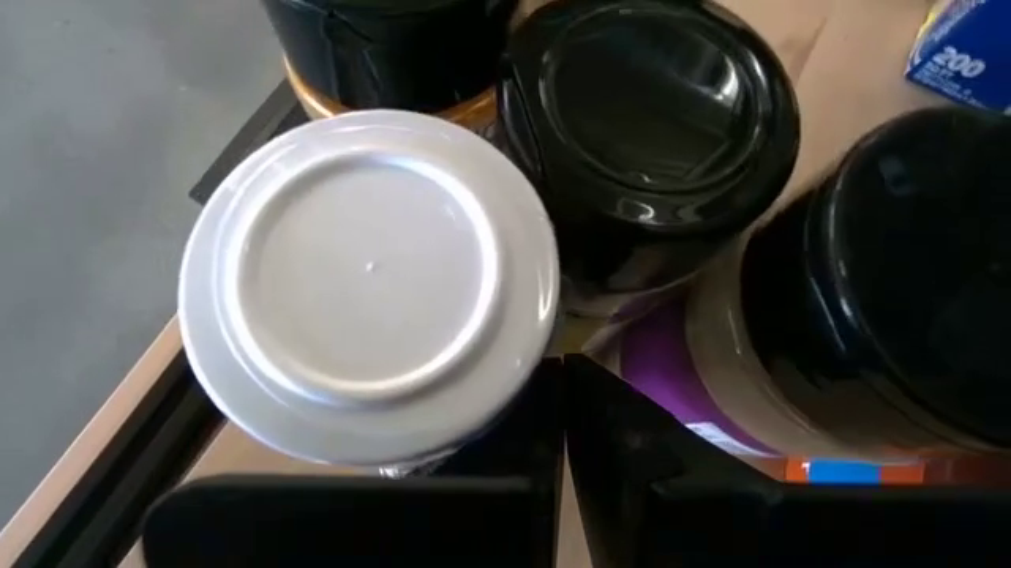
(1) If the items were listed from top to bottom as they appear in the image, would the white lid at 370,276 come before the black lid at 648,79?
a: no
b: yes
Solution: a
(2) Which has less clearance from the photo's top edge, the white lid at 370,276 or the black lid at 648,79?
a: the white lid
b: the black lid
Solution: b
